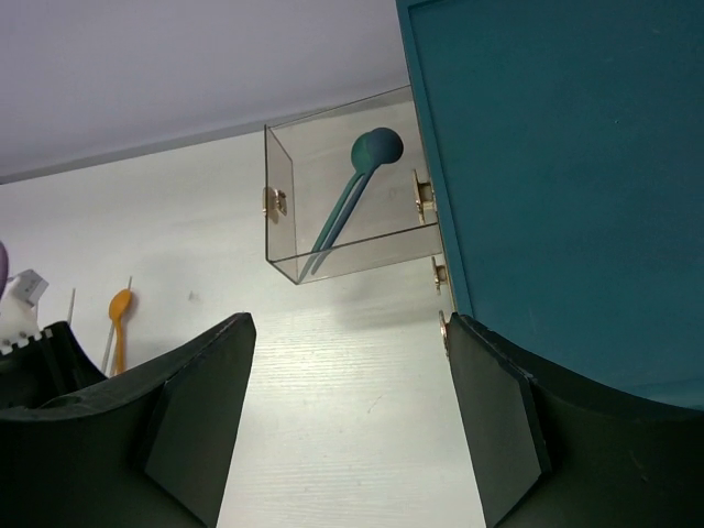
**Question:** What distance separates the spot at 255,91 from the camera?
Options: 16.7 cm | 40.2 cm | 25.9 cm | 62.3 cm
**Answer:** 62.3 cm

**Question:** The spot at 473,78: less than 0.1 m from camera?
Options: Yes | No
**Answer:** No

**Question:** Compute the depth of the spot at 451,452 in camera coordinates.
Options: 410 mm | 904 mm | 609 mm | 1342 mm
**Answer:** 410 mm

